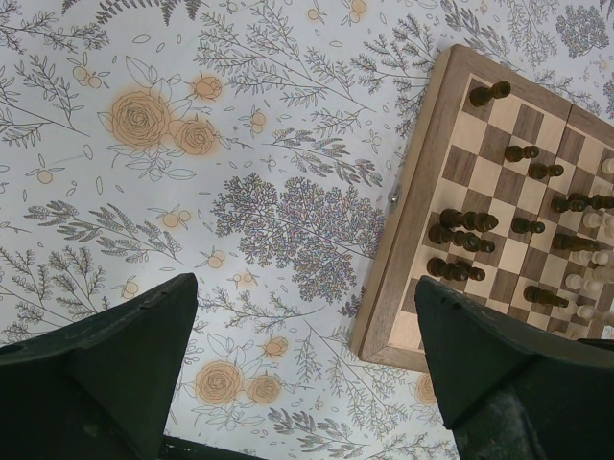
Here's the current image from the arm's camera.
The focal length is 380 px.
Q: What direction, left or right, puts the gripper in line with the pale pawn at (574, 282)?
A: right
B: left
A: A
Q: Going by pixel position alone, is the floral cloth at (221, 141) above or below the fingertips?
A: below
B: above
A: B
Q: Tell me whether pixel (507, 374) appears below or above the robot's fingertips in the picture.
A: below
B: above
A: A
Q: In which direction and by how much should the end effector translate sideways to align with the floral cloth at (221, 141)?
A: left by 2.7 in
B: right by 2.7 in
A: A
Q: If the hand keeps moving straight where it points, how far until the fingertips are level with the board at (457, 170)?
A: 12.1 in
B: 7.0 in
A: B
